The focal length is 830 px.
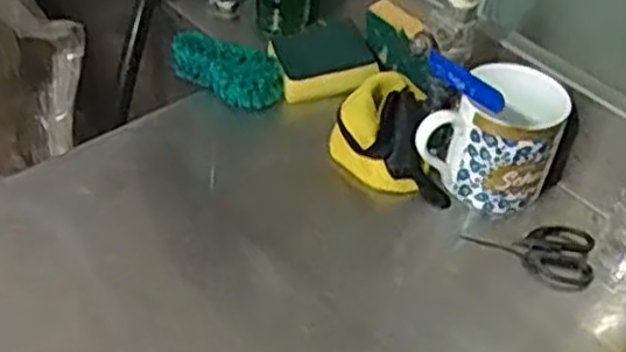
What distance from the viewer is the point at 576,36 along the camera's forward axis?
0.825m

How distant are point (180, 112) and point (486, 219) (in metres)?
0.311

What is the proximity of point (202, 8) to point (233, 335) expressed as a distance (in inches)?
18.63

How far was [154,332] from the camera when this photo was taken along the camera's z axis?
64.1 cm

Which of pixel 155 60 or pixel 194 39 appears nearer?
pixel 194 39

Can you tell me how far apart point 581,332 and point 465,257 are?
0.119 m

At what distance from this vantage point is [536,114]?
70.6 centimetres

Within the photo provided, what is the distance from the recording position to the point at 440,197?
732mm

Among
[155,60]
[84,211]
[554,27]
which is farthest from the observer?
[155,60]

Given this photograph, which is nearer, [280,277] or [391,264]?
[280,277]

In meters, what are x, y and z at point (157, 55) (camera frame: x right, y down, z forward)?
(-0.188, -0.147, 1.005)

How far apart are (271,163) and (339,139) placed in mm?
71

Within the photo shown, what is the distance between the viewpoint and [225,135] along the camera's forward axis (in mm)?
820

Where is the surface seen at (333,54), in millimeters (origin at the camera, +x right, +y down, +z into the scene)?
(21, -123, 851)

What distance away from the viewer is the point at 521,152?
70.2 centimetres

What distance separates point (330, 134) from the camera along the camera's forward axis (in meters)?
0.785

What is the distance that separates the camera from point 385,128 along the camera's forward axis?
0.759 m

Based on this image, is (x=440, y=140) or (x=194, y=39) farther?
(x=194, y=39)

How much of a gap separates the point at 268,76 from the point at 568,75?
0.281 meters

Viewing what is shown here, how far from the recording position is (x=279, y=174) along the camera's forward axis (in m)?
0.779

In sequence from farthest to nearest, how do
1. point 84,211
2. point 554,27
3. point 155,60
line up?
1. point 155,60
2. point 554,27
3. point 84,211

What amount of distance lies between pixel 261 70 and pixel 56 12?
55.5 cm

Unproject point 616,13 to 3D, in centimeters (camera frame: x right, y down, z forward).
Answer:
(27.8, -15.0, 79.4)
